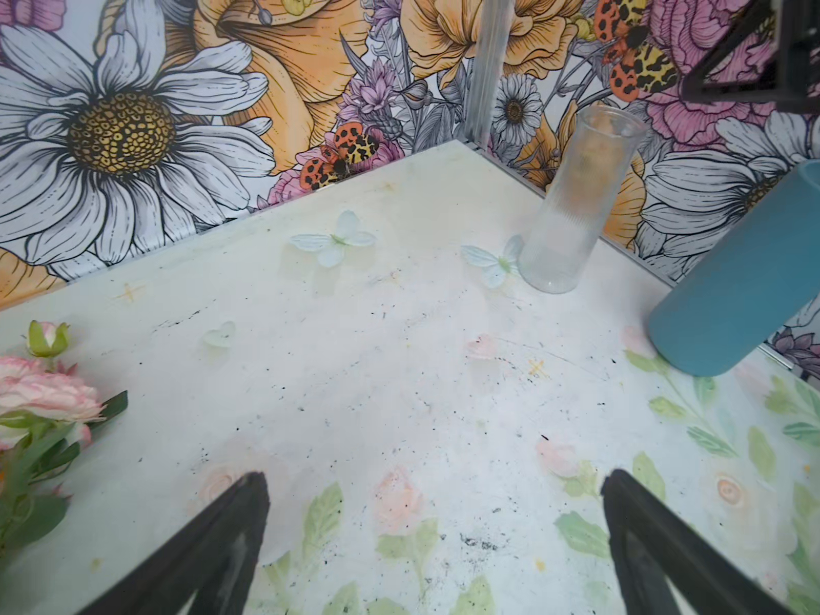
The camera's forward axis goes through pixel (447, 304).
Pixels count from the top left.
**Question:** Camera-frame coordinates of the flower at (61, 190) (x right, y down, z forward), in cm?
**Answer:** -41.9, -10.9, 38.5

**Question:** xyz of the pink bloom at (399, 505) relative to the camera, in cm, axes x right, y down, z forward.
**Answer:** -3.3, 17.2, 30.3

